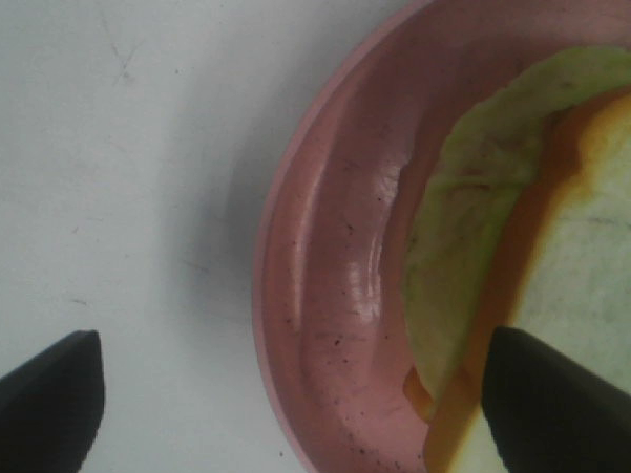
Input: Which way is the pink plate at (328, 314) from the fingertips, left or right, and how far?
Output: 0.013m right
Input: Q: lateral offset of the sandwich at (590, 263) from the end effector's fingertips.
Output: 0.081m right
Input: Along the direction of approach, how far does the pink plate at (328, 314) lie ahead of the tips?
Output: approximately 0.069m
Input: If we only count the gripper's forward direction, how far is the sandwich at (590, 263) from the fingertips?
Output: approximately 0.029m
